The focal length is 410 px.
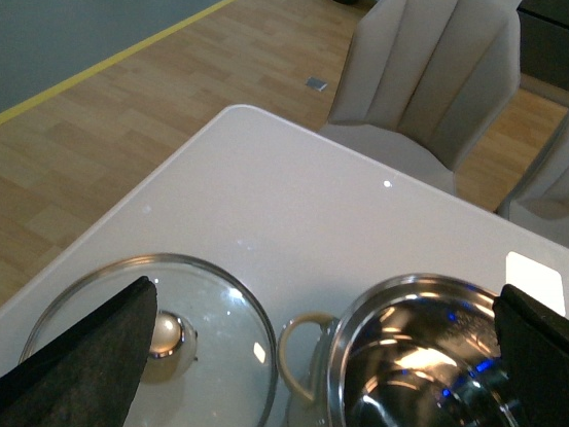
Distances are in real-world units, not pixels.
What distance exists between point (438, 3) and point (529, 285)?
884mm

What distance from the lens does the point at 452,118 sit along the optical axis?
1246mm

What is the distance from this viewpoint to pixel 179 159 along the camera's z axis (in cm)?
62.2

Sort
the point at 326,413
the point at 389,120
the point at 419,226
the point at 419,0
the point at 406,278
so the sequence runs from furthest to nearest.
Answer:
the point at 389,120 → the point at 419,0 → the point at 419,226 → the point at 406,278 → the point at 326,413

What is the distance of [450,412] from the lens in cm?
38.2

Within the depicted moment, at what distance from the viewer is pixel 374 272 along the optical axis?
22.09 inches

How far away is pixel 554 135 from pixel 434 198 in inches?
26.67

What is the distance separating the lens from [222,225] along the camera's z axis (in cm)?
55.5

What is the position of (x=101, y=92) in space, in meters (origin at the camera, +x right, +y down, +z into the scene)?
(-0.878, -0.583, 1.950)

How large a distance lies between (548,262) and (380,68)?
801 mm

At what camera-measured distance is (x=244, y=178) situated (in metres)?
0.63

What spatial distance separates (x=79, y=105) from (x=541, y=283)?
6.250 feet

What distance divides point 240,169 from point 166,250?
0.19 metres

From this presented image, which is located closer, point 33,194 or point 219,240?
point 219,240

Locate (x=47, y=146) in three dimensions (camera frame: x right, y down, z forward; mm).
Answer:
(-954, -270, 1641)

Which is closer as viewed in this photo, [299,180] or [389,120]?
[299,180]

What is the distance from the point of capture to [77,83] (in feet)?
6.44

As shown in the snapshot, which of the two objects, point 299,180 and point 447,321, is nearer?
point 447,321

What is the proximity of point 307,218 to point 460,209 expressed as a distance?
0.922 feet

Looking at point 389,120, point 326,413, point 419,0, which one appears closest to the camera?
point 326,413

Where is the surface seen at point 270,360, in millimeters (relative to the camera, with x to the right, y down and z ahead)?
(-15, 155, 434)

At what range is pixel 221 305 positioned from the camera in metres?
0.47

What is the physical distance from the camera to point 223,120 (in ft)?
2.32
